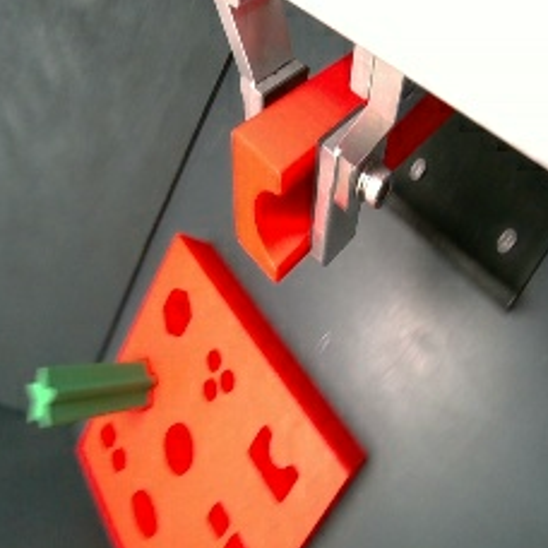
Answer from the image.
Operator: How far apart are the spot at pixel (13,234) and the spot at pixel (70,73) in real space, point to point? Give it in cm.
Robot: 15.3cm
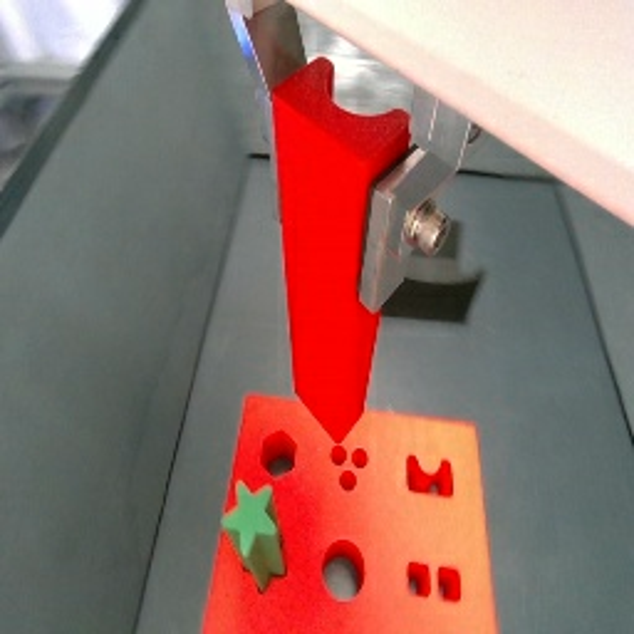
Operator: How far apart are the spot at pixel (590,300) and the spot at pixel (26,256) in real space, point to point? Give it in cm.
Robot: 65.0cm
